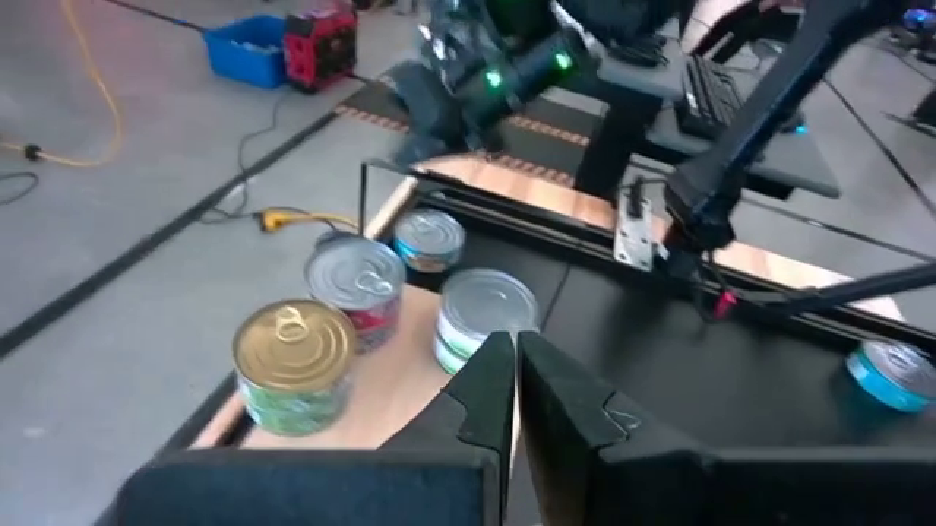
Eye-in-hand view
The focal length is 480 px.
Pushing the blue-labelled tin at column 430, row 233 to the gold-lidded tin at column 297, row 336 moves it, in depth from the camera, closer
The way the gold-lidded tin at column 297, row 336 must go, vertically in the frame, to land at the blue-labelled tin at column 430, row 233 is up.
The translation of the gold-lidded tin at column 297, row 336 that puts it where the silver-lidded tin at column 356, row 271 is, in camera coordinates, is 28 millimetres right, 48 millimetres up and 62 millimetres forward.
